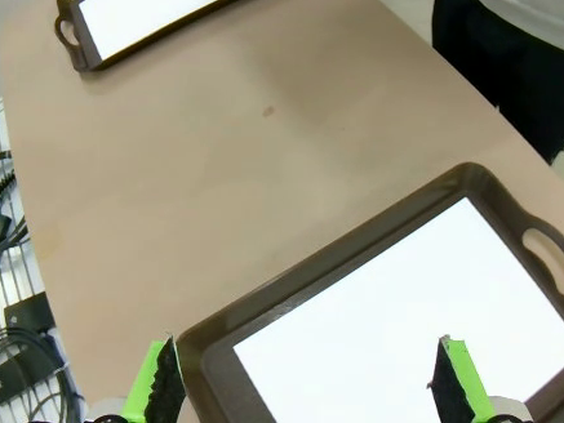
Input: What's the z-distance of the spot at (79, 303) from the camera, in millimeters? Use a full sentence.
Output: The distance between the lens and the spot at (79, 303) is 514 mm.
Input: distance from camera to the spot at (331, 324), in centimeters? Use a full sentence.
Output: Relative to the camera, the spot at (331, 324) sits at a depth of 45.5 cm.
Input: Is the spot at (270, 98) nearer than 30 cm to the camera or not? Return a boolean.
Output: False
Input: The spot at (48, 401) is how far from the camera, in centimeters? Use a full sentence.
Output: The distance from the camera to the spot at (48, 401) is 61.0 cm.
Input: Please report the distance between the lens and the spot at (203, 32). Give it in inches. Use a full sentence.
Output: The camera sees the spot at (203, 32) at a depth of 26.2 in.
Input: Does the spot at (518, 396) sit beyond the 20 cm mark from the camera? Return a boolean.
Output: True
